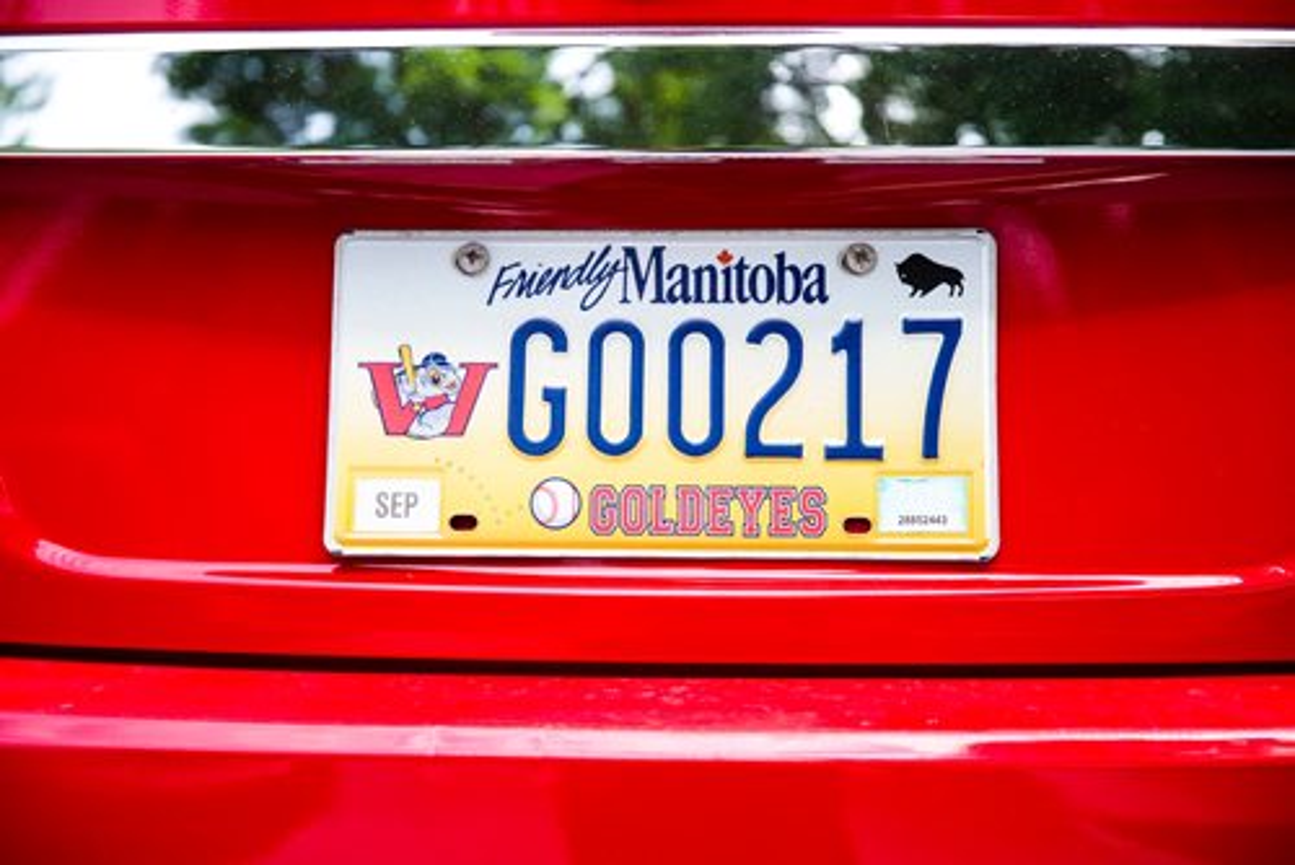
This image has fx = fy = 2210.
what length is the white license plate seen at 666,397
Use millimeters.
About 301 millimeters, I think.
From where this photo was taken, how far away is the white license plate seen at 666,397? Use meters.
It's roughly 1.010 meters from the lens.
